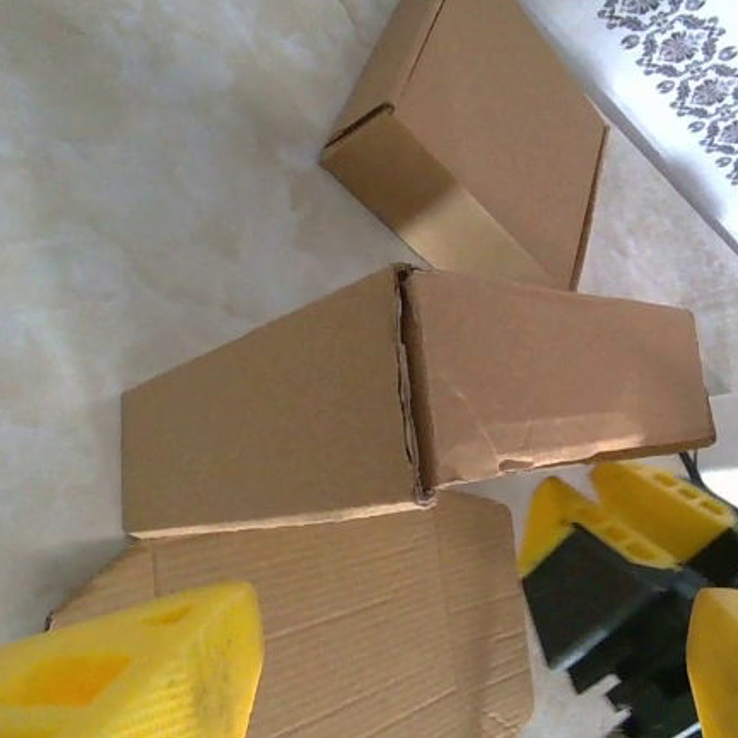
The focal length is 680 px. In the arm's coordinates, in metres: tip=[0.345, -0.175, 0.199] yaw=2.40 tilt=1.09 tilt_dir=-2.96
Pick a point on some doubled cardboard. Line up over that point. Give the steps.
Doubled cardboard: at (415, 381)
Going straight down, the gripper lands at: (26, 605)
Offset right in the picture ≈ 0.019 m
Offset up in the picture ≈ 0.047 m
Picture right, in the arm's axes = (cos(yaw), sin(yaw)) = (cos(2.40), sin(2.40)) = (-0.737, 0.675)
Picture up, in the arm's axes = (-sin(yaw), cos(yaw)) = (-0.675, -0.737)
Move = offset right · picture right + offset up · picture up = 0.019 · (-0.737, 0.675) + 0.047 · (-0.675, -0.737) = (-0.046, -0.022) m
New position = tip + move = (0.345, -0.175) + (-0.046, -0.022) = (0.299, -0.197) m
Distance to move = √((-0.046)² + (-0.022)²) = 0.051 m
Lined up to begin with (within 0.02 m)? 0.051 ≥ 0.02, so no
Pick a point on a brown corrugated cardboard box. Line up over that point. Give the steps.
Brown corrugated cardboard box: at (468, 139)
Going straight down, the gripper lands at: (26, 605)
Offset right in the picture ≈ 0.137 m
Offset up in the picture ≈ 0.225 m
Picture right, in the arm's axes = (cos(yaw), sin(yaw)) = (cos(2.40), sin(2.40)) = (-0.737, 0.675)
Picture up, in the arm's axes = (-sin(yaw), cos(yaw)) = (-0.675, -0.737)
Move = offset right · picture right + offset up · picture up = 0.137 · (-0.737, 0.675) + 0.225 · (-0.675, -0.737) = (-0.253, -0.073) m
New position = tip + move = (0.345, -0.175) + (-0.253, -0.073) = (0.092, -0.248) m
Distance to move = √((-0.253)² + (-0.073)²) = 0.263 m
Lined up to begin with (within 0.02 m)? 0.263 ≥ 0.02, so no
